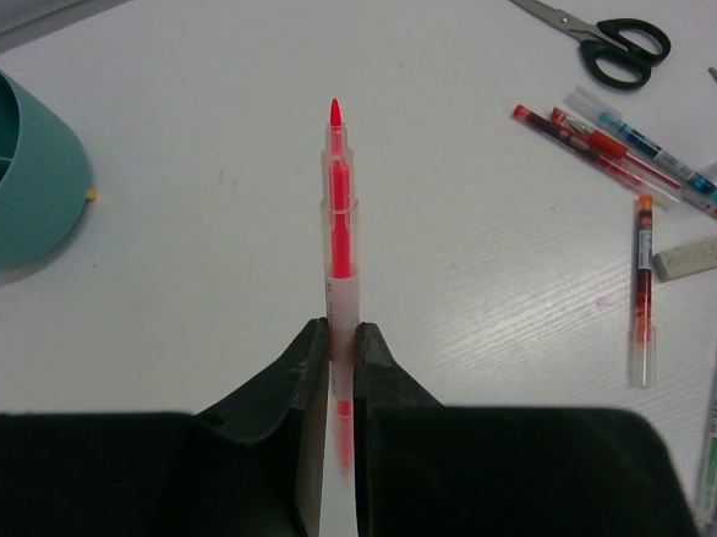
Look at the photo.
measured depth of the spot at <300, 466> (inches) = 3
the spot at <666, 116> depth value (inches) = 15
the spot at <623, 64> depth (from camera) (inches) = 15
farther object (the spot at <617, 448> | the spot at <452, 173>) = spot at <452, 173>
camera depth of the spot at <423, 47> (inches) = 16
